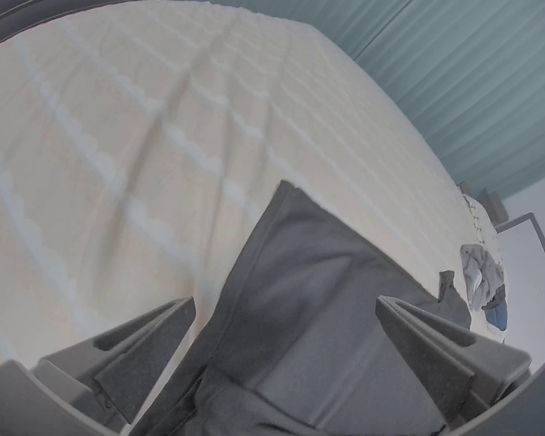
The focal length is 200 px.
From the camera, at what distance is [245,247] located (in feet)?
0.55

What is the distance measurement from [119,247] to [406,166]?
2.028 ft

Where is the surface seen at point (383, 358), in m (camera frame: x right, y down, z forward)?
(0.128, 0.168, 0.183)

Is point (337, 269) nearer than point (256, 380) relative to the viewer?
No

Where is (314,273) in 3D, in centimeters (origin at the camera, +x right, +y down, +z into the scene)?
(3.9, 5.3, 18.3)

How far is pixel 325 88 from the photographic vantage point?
1.290 ft

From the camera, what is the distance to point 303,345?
0.495 feet

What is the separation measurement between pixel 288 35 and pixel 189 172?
64.7 cm

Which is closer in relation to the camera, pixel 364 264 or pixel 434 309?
pixel 364 264

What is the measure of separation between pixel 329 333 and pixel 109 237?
0.20 metres

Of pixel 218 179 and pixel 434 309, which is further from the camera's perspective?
pixel 434 309

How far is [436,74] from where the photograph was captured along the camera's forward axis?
2.647ft

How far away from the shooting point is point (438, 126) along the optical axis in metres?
1.03

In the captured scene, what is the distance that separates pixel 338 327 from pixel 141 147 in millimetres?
244

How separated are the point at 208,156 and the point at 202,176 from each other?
0.02 m

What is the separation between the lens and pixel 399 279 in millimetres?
251

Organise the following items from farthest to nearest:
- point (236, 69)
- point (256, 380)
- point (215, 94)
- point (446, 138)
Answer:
point (446, 138) → point (236, 69) → point (215, 94) → point (256, 380)

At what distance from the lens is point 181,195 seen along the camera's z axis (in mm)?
156

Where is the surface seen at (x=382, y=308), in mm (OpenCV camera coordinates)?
(55, 46, 86)

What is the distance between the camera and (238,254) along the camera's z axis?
0.535 ft

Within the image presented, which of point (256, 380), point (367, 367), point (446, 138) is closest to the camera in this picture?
point (256, 380)

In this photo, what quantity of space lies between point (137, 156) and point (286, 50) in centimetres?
46.8

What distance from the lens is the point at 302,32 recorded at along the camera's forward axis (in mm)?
593
